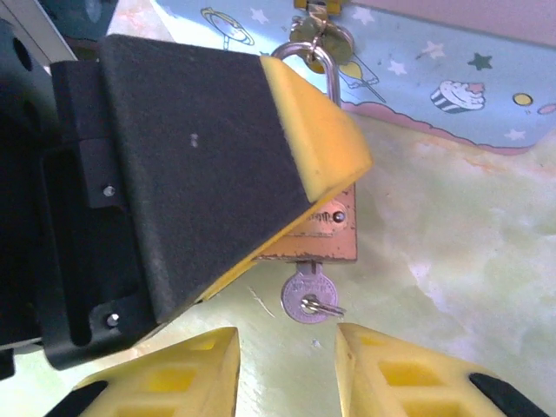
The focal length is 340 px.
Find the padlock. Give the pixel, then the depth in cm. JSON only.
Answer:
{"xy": [330, 233], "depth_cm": 9.3}

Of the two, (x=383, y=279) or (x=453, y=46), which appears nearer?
(x=453, y=46)

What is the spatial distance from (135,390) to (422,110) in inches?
5.08

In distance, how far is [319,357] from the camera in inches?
5.04

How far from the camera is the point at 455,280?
4.97 inches

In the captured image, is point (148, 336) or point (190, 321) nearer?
point (148, 336)

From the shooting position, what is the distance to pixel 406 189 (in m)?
0.139

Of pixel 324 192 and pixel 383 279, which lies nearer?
pixel 324 192

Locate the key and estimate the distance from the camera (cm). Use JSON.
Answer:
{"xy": [306, 294], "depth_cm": 9.8}

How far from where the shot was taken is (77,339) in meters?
0.061

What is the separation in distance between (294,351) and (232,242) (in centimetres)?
8.4

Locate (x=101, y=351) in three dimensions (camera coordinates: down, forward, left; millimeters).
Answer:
(26, 62, 33)

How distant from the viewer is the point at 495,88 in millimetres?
106

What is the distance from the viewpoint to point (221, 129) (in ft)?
0.223

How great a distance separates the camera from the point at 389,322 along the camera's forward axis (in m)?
0.127

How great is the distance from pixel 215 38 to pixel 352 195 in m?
0.095

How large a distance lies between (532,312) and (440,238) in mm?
39

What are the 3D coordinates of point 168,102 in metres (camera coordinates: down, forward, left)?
(-0.021, 0.067, 0.022)

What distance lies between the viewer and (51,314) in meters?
0.061
